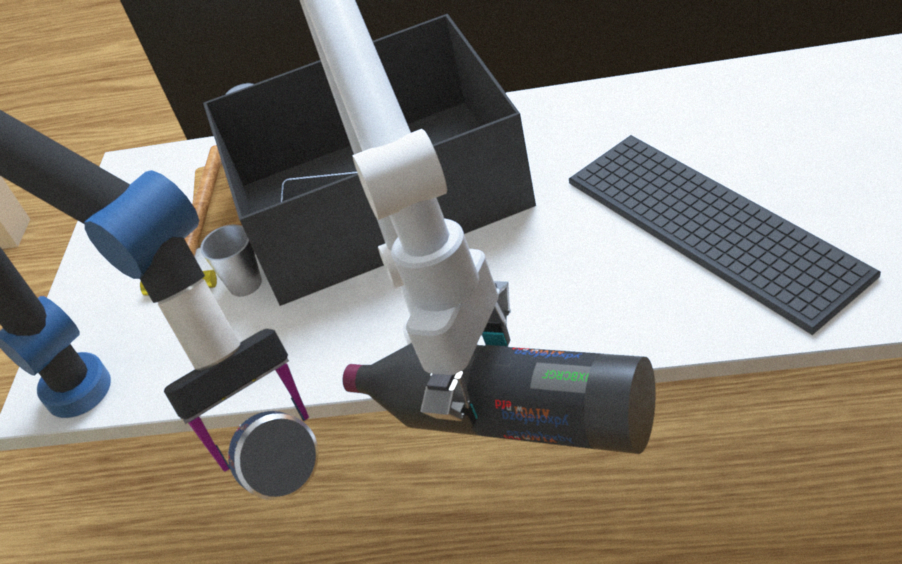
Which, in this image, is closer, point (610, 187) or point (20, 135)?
point (20, 135)

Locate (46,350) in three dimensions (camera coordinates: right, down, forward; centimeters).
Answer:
(-51.6, 8.8, 126.7)

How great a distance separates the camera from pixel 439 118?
5.407ft

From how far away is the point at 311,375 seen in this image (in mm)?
1319

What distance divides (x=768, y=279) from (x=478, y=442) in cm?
98.6

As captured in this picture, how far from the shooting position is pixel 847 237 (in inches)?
51.43

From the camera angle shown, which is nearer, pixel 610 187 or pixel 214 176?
pixel 610 187

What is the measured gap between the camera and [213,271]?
1.47m

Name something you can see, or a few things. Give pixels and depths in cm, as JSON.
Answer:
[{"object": "bottle", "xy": [527, 395], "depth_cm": 89.9}, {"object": "keyboard", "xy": [726, 233], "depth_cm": 132.8}]

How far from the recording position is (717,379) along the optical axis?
2.11 m

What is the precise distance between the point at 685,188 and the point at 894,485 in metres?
0.86

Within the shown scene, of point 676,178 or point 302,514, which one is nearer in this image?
point 676,178

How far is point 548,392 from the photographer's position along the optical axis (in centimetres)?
89.0

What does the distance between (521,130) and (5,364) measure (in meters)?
1.78

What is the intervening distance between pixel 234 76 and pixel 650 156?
3.208 ft

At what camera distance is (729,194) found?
1.38m

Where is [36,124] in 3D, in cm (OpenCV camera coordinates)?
(-139.0, -52.9, 334.1)

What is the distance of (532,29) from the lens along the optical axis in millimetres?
1966
